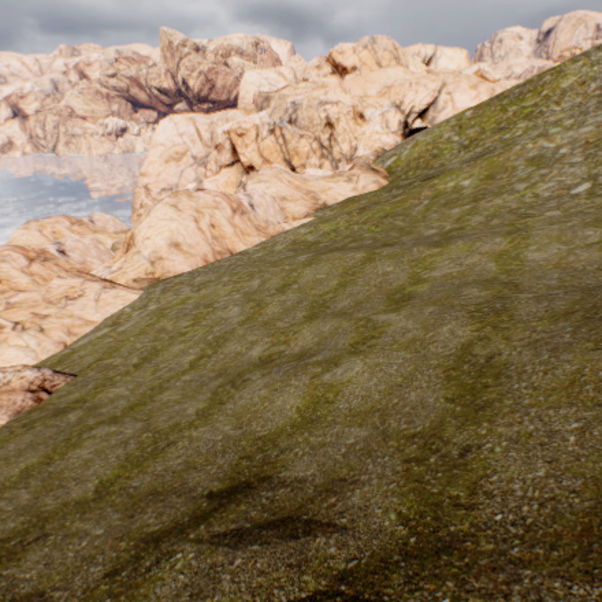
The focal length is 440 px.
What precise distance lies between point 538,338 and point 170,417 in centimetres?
883

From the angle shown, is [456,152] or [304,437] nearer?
[304,437]

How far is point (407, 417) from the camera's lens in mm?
7834

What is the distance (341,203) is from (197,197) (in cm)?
1630

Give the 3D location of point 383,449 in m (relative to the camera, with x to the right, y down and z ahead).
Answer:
(1.32, 2.37, 7.11)

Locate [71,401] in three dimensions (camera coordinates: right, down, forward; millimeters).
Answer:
(-8019, 3500, 15237)

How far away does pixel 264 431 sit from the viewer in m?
9.26

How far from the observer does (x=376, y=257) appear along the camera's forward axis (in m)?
20.3

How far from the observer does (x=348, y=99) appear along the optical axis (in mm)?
71869

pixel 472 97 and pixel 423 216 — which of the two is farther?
pixel 472 97

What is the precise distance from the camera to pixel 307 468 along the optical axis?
24.0ft

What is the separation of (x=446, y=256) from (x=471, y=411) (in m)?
11.9

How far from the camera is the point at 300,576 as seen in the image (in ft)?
14.9

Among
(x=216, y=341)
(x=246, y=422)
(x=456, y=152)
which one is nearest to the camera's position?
(x=246, y=422)

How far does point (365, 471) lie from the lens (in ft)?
21.8

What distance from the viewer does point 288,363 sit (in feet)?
41.0

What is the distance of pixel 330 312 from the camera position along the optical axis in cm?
1570

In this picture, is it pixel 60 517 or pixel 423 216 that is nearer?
pixel 60 517

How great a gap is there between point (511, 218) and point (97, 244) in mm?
35066

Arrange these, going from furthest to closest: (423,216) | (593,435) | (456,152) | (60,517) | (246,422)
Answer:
1. (456,152)
2. (423,216)
3. (246,422)
4. (60,517)
5. (593,435)

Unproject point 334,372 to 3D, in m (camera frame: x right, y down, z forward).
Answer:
(0.81, 1.73, 10.70)

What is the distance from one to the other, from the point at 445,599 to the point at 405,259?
16088 millimetres

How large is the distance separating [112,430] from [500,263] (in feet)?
44.9
